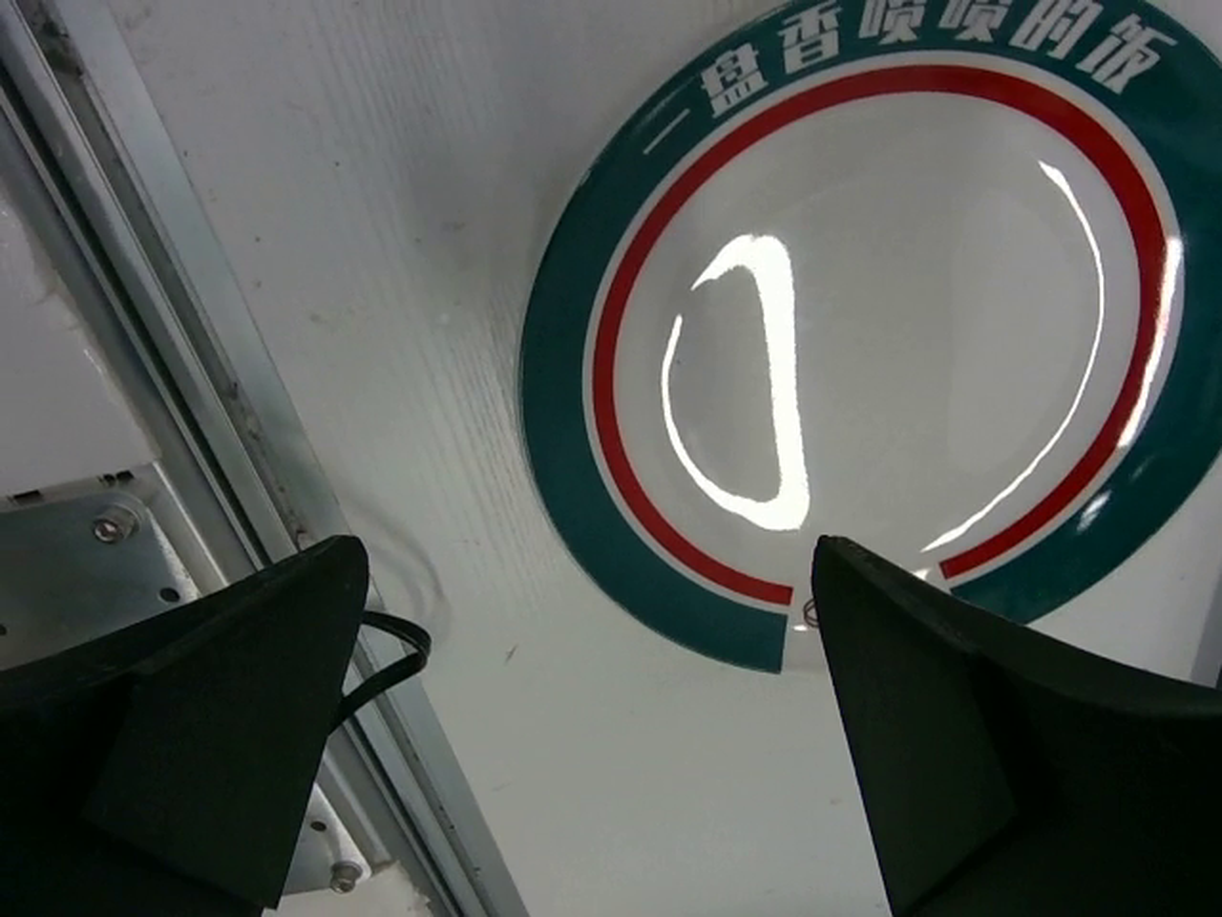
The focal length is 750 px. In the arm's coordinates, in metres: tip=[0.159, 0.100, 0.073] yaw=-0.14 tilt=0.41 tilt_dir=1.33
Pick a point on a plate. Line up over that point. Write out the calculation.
Plate: at (881, 287)
Spot straight below the gripper: (585, 418)
Offset right in the picture ≈ 0.079 m
Offset up in the picture ≈ 0.033 m
Picture right, in the arm's axes = (cos(yaw), sin(yaw)) = (cos(-0.14), sin(-0.14)) = (0.990, -0.140)
Picture up, in the arm's axes = (-sin(yaw), cos(yaw)) = (0.140, 0.990)
Move = offset right × picture right + offset up × picture up = 0.079 × (0.990, -0.140) + 0.033 × (0.140, 0.990) = (0.083, 0.022) m
New position = tip + move = (0.159, 0.100) + (0.083, 0.022) = (0.242, 0.122) m
Distance to move = √(0.083² + 0.022²) = 0.086 m
Lined up before the move (within 0.02 m)? 0.086 ≥ 0.02, so no
